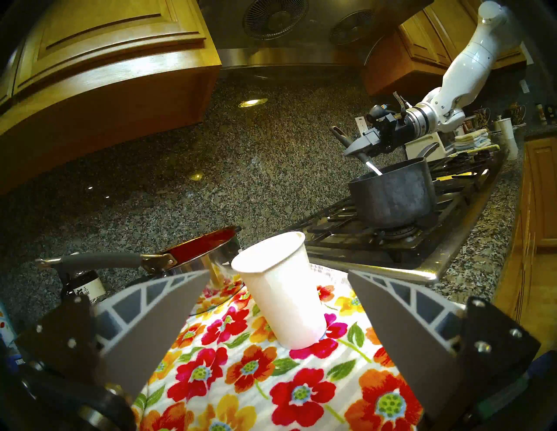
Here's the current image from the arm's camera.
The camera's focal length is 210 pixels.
Operator: Check which of the white paper cup at [280, 289] and the dark grey pot at [392, 195] is farther from the camera. Reply in plain English.
Robot: Out of the white paper cup at [280, 289] and the dark grey pot at [392, 195], the one further from the camera is the dark grey pot.
Operator: What's the z-distance of the point at [421, 135] from the camera? Measure in cm. A rough figure will do. Reply in plain English.
Robot: Looking through the camera, the point at [421, 135] is about 45 centimetres away.
Operator: What's the range from the camera to the point at [405, 302]? Measure in cm. A rough figure will do. Reply in plain English.
Robot: As far as I can tell, the point at [405, 302] is 7 centimetres from the camera.
